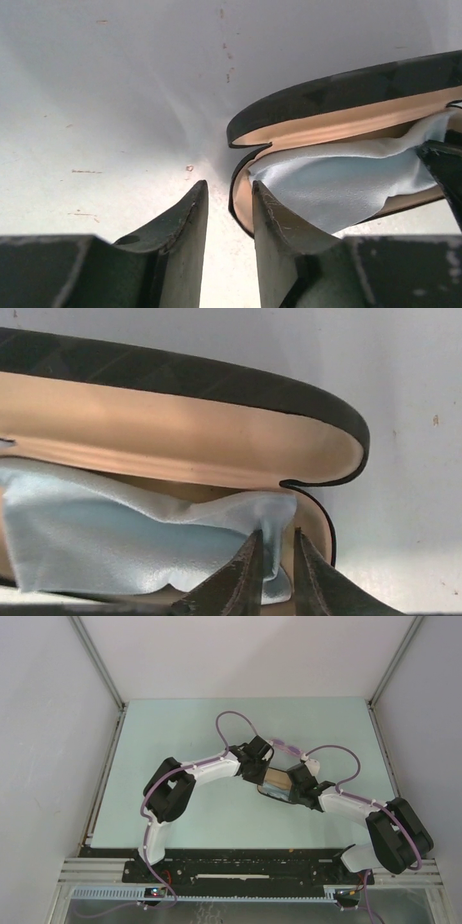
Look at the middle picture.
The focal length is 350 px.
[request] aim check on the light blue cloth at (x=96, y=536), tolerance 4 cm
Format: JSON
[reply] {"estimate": false}
